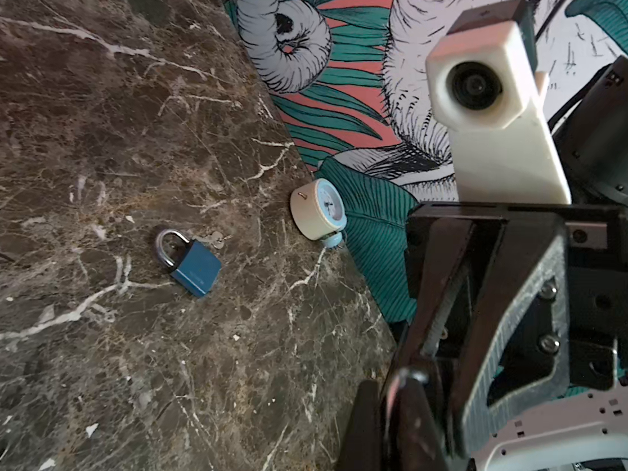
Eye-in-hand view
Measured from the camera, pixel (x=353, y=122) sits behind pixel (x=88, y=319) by 37.5 centimetres.
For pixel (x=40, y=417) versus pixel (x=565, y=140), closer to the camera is pixel (x=565, y=140).
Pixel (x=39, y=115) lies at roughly 37.2 centimetres from the camera.
